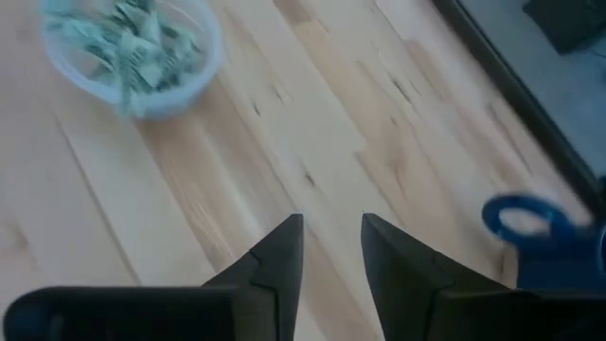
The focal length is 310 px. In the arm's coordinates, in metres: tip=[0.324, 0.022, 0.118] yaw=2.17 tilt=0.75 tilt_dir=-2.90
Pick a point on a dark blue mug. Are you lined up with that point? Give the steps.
Dark blue mug: pixel (561, 256)
Where the gripper would land if lowered vertically: (261, 252)
Gap right in the picture: about 0.230 m
Gap up in the picture: about -0.001 m
Picture right, in the arm's axes = (cos(yaw), sin(yaw)) = (cos(2.17), sin(2.17)) = (-0.564, 0.826)
Picture up, in the arm's axes = (-sin(yaw), cos(yaw)) = (-0.826, -0.564)
Move = gap right * picture right + gap up * picture up = 0.230 * (-0.564, 0.826) + (-0.001) * (-0.826, -0.564) = (-0.129, 0.191) m
Goal = tip + move = (0.324, 0.022) + (-0.129, 0.191) = (0.195, 0.213) m
Length of the move = sqrt((-0.129)^2 + 0.191^2) = 0.230 m
Lined up (within 0.02 m)? 0.230 >= 0.02, so no
